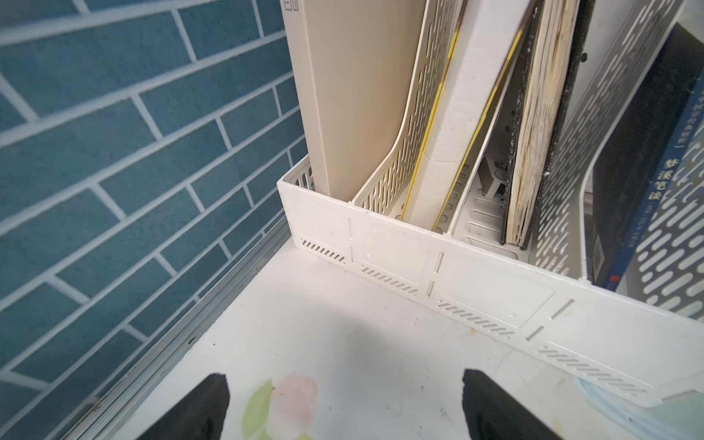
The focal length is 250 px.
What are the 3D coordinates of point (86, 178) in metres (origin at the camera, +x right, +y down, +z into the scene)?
(-0.197, -0.042, 0.188)

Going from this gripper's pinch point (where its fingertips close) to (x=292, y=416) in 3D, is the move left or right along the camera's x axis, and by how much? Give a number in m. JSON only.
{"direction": "left", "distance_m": 0.039}

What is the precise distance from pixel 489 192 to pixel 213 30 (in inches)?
13.40

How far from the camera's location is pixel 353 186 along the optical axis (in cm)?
24.9

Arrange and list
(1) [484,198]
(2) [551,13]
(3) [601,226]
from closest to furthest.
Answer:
(2) [551,13], (3) [601,226], (1) [484,198]

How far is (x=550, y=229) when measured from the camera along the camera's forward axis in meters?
0.223

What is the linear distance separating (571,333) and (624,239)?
2.99 inches

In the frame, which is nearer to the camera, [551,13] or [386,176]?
[551,13]

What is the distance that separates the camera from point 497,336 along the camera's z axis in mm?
211

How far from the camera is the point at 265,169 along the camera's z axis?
34.2 cm

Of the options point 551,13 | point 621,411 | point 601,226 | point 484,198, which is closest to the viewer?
point 551,13

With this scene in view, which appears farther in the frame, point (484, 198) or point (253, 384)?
point (484, 198)

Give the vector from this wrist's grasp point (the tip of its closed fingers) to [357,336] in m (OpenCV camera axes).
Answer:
(0.013, 0.035, 0.130)

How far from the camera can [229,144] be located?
282 millimetres

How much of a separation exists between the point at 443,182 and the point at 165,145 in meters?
0.253

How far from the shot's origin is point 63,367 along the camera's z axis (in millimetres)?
219

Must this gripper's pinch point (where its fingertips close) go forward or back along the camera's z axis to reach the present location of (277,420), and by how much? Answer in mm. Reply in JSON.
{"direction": "forward", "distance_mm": 92}

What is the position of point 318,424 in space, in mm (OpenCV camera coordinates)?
(-18, 132, 184)

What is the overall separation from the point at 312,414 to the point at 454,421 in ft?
0.344

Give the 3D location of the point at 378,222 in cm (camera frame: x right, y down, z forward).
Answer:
(2.8, -1.0, 20.0)

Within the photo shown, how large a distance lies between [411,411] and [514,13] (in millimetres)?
246

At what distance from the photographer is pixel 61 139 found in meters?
0.171

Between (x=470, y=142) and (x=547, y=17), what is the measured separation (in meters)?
0.077

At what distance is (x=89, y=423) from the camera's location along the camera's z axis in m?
0.217

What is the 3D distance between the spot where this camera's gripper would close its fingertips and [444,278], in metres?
0.136

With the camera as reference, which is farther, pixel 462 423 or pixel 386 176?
pixel 386 176

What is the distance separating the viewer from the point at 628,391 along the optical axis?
17.5cm
